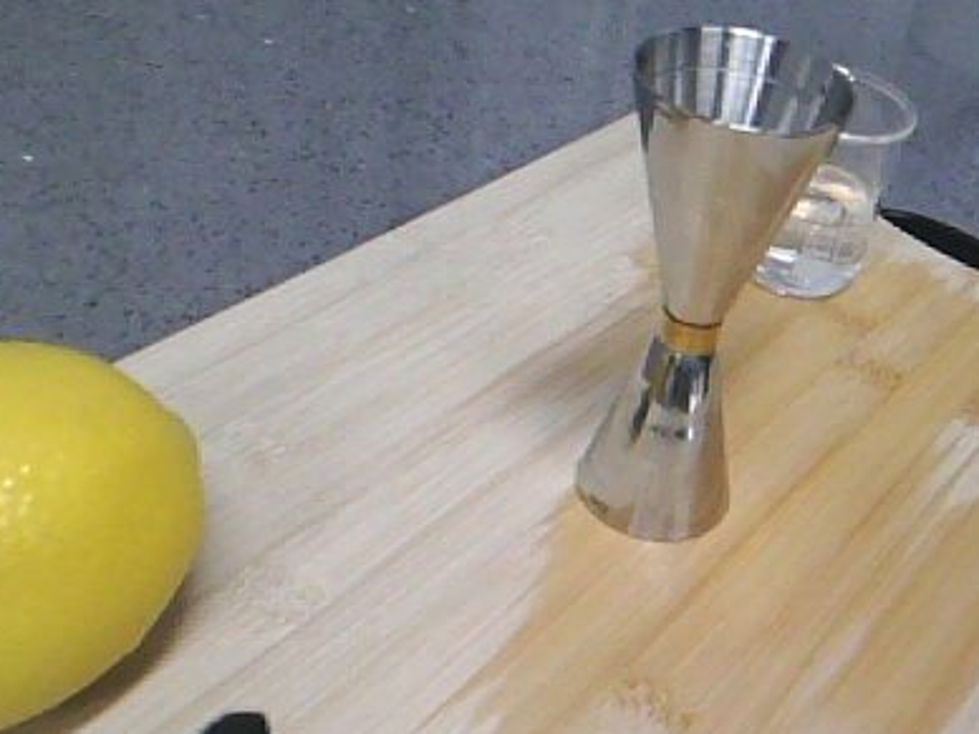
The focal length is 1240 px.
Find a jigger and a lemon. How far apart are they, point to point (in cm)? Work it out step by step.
Jigger: pixel (710, 76), depth ≈ 27.1 cm
Lemon: pixel (31, 485), depth ≈ 21.2 cm
Offset across the image ≈ 14.6 cm
Depth offset = 27.1 − 21.2 = 5.9 cm
Distance = √(offset across the image² + depth offset²) = √(14.6² + 5.9²) = 15.7 cm
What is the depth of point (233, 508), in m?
0.292
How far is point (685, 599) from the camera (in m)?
0.299
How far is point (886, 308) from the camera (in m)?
0.418
